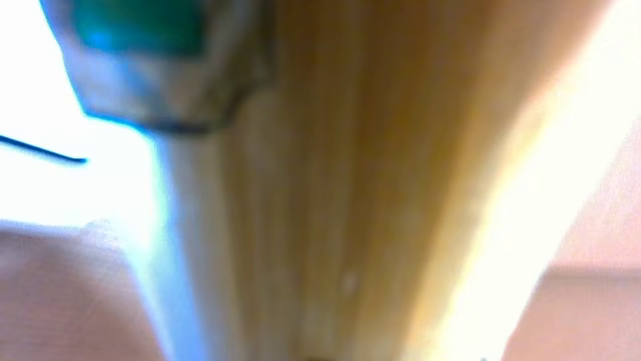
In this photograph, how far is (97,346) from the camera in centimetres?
18.7

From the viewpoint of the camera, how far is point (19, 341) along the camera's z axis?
16.4 centimetres

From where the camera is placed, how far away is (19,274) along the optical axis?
16.8cm

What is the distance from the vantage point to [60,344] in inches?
6.88

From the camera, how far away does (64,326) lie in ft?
0.582
